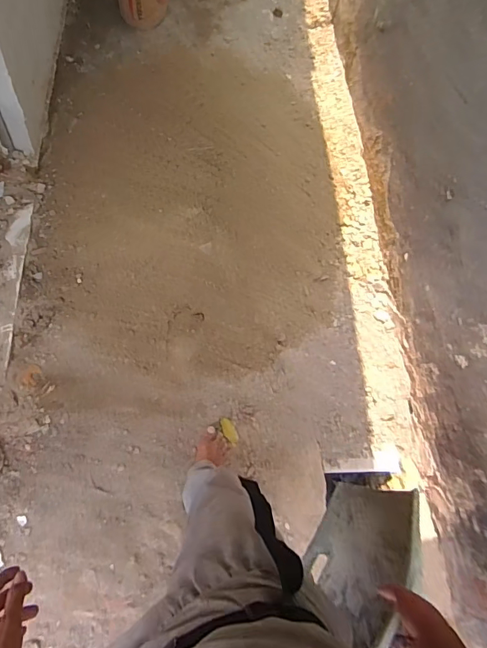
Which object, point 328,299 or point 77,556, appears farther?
point 328,299

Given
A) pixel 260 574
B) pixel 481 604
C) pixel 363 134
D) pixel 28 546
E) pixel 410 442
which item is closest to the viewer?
pixel 260 574

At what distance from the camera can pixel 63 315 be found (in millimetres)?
1405

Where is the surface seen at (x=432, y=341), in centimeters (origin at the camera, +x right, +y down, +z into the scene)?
(56.6, 2.9, 151.7)

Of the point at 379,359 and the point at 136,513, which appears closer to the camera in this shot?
the point at 136,513

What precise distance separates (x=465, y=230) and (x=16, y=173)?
1.49 metres

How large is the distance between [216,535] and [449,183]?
117.0 centimetres

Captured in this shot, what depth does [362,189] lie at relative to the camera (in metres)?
1.79

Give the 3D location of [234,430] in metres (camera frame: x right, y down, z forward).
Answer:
(-0.050, 0.323, 1.473)

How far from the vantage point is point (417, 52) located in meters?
1.43

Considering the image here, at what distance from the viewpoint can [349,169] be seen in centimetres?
182.3

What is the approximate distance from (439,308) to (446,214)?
11.45 inches

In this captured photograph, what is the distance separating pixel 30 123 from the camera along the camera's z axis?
4.430 feet

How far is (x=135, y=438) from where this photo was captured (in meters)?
1.40

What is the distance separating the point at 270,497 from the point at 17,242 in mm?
1186

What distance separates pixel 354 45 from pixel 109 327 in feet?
5.24

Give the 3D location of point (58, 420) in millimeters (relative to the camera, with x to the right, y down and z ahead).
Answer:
(-596, 294, 1336)

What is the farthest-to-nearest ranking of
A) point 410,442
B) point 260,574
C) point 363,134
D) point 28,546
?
point 363,134
point 410,442
point 28,546
point 260,574

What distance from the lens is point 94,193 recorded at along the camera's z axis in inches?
55.67

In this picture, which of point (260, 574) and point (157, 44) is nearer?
point (260, 574)

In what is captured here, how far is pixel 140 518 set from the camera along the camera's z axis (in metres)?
1.33

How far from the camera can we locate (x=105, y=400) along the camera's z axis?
1.39 m

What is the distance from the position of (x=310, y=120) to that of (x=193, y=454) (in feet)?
4.67
